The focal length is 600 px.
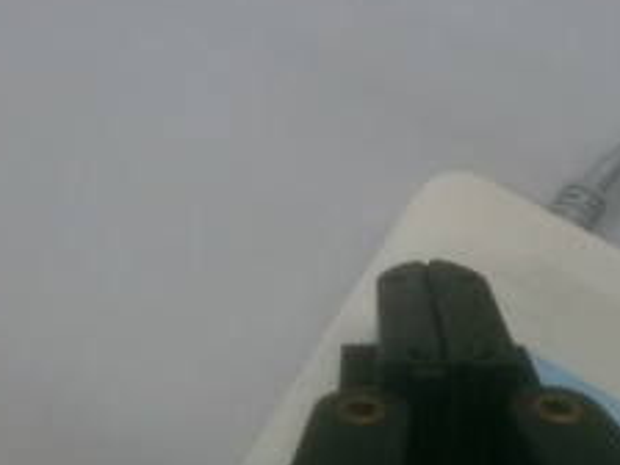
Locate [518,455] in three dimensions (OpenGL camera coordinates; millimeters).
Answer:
(24, -25, -65)

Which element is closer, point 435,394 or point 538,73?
point 435,394

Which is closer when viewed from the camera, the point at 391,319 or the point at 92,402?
the point at 391,319

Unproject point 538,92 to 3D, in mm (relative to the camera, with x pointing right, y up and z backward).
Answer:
(71, 44, -184)

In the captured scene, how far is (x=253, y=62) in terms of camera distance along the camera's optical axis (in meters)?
0.197

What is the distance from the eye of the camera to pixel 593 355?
120 mm

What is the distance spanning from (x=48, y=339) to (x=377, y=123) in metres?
0.111

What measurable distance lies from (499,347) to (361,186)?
0.102 m

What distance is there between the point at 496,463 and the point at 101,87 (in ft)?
0.554

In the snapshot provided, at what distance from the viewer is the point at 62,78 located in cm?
19.9

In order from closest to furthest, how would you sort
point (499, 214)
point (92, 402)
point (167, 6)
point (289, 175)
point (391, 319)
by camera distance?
1. point (391, 319)
2. point (499, 214)
3. point (92, 402)
4. point (289, 175)
5. point (167, 6)

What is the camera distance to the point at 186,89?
19.4 cm

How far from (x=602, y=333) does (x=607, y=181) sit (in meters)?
0.049

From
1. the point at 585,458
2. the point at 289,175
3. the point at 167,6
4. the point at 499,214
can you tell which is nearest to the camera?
the point at 585,458

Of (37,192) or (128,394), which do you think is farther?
(37,192)

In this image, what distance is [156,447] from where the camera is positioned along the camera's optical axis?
0.152m

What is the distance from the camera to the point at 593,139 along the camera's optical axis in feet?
0.577

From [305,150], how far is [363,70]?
0.034 meters

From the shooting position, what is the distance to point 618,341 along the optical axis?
12.1cm

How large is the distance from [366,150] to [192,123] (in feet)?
0.176

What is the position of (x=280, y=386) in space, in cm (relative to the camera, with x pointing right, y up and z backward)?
(-0.7, -4.0, -15.5)

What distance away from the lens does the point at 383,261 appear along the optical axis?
134 millimetres

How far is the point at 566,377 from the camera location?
0.391ft
